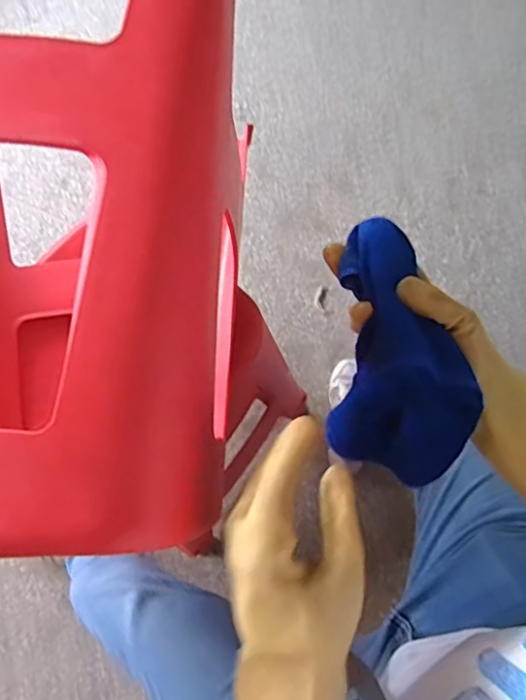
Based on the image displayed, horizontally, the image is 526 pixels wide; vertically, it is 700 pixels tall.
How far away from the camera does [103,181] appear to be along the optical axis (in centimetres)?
31.9

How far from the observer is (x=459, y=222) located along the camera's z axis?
1.342 metres

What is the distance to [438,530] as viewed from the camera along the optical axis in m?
0.603

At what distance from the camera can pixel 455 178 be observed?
1.365 metres

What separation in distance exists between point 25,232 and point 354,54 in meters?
1.159

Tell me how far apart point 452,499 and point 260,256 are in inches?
32.41

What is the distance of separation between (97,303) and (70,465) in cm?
8.9

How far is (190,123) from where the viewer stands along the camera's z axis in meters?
0.339

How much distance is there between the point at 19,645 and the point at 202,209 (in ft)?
3.437

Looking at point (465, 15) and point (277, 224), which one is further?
point (465, 15)

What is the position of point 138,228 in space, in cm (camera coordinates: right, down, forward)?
(-7.1, -6.9, 31.1)

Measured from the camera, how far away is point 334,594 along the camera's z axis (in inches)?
11.86

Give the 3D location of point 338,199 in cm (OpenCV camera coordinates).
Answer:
(18.5, -37.0, 134.4)

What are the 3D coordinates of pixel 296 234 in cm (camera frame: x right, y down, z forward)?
(8.0, -27.8, 131.5)

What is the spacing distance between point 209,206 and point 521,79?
1443 mm

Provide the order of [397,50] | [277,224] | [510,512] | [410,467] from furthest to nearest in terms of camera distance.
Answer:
[397,50] → [277,224] → [510,512] → [410,467]

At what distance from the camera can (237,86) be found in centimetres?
146.2

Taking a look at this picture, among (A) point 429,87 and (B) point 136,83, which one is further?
(A) point 429,87

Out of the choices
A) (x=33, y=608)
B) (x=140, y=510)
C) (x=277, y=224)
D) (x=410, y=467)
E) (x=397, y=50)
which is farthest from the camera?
(x=397, y=50)

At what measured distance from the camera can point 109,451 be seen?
0.301 meters

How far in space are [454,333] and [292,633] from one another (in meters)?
0.244

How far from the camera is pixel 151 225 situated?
1.036 feet

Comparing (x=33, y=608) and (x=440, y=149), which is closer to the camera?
(x=33, y=608)
